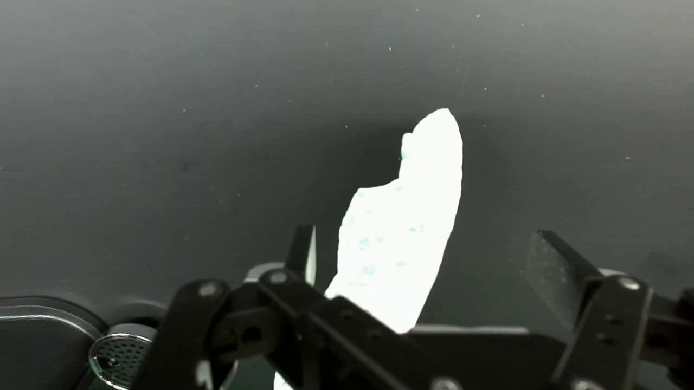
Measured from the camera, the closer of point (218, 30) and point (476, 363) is point (476, 363).
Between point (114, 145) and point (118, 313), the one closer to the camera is point (114, 145).
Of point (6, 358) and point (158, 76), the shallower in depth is point (158, 76).
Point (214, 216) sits 38.4 centimeters from the camera.
